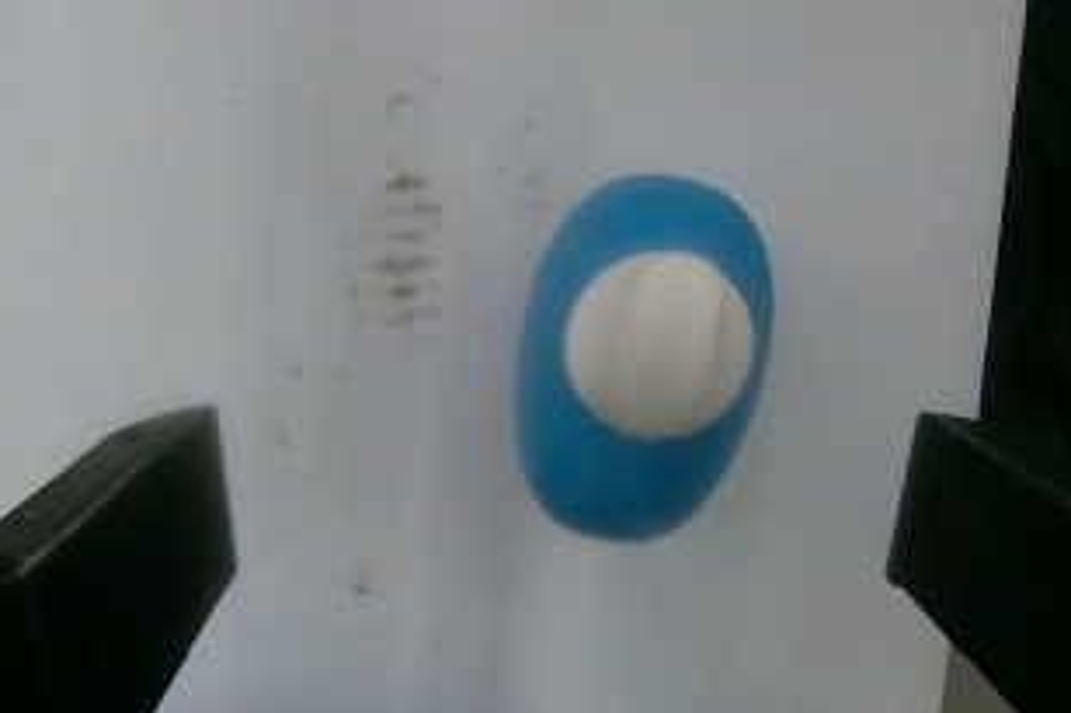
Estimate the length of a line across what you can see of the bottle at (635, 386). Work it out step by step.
Physical size ≈ 7.8 cm
Opposite edges: (602, 537), (682, 177)
Size in pixels = √((682 - 602)² + (537 - 177)²) = 369 px
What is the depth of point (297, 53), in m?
0.316
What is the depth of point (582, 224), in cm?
15.6
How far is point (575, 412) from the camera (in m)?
0.145
